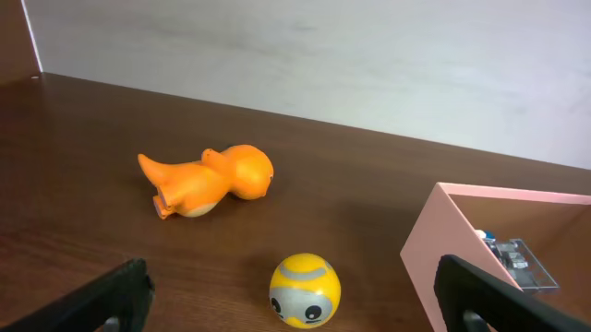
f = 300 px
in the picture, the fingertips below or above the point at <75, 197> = below
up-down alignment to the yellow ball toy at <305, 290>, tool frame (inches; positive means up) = -4
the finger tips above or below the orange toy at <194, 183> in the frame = below
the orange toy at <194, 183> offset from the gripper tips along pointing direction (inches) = 8
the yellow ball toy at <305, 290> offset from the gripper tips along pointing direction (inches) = 4
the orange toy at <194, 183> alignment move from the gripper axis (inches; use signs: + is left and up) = 4, -3
